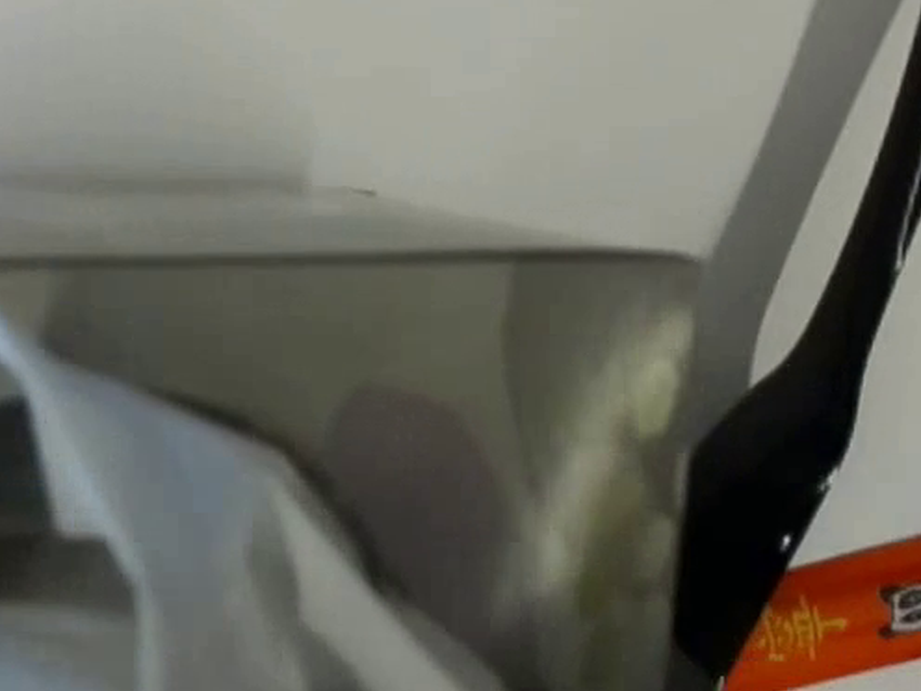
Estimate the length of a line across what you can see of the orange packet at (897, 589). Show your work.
Physical size ≈ 2.7 cm
Endpoints: (887, 545), (915, 659)
Size in the image = sqrt((915 - 887)^2 + (659 - 545)^2) = 117 px
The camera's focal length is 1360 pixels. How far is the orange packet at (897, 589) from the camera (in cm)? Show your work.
Distance = focal length * physical size / size in the image = 1360 * 2.7 / 117 = 31.4 cm
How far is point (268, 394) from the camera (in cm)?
12.2
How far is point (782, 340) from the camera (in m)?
0.279
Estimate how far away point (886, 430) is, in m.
0.289
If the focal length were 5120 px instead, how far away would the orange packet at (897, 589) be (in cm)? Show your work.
Distance = focal length * physical size / size in the image = 5120 * 2.7 / 117 = 118.2 cm
